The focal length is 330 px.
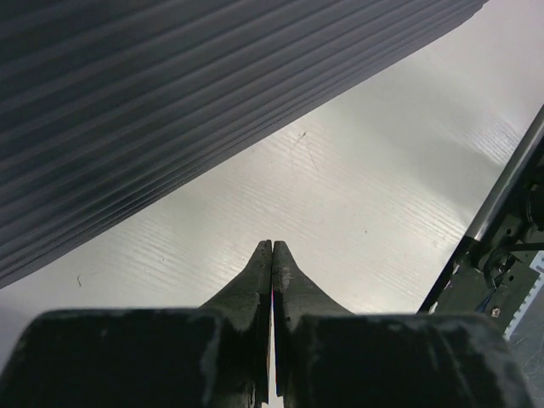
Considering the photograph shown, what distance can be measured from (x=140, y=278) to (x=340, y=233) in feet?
0.57

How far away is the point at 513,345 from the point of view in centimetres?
39.7

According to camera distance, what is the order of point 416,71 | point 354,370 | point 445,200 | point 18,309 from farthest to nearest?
point 445,200, point 416,71, point 18,309, point 354,370

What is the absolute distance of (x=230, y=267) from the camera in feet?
0.92

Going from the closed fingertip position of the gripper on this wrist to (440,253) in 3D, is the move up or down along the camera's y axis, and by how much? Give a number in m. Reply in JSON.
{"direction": "down", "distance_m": 0.033}

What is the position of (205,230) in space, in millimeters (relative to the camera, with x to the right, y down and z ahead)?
(-58, 22, 269)

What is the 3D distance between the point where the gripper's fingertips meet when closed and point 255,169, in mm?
130

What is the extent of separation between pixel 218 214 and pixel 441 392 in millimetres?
248

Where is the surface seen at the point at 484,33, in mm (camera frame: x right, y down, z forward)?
(189, -155, 299)

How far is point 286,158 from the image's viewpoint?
274mm

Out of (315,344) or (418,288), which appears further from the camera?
(418,288)

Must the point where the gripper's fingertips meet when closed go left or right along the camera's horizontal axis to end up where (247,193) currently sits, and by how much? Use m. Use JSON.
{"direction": "left", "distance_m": 0.022}

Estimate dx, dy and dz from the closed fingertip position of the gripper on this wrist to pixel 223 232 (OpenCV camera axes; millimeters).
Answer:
(-42, 5, 124)

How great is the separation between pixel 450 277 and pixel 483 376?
36.6 centimetres

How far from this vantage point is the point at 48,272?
0.24m

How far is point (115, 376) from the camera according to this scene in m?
0.03

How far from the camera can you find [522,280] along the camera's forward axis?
37.4 centimetres

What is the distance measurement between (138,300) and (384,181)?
23.6cm

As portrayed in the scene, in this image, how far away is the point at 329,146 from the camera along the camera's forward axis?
0.28m

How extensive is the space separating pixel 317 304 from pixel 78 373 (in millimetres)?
57

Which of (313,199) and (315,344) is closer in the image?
(315,344)

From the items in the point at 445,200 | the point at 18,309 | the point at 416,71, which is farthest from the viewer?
the point at 445,200

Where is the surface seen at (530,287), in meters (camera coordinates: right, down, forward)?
(0.296, 0.098, 0.382)

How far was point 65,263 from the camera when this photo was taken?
0.25 meters

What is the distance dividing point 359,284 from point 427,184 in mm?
116

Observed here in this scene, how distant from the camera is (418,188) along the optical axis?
31.6 centimetres

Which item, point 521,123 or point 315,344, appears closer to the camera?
point 315,344
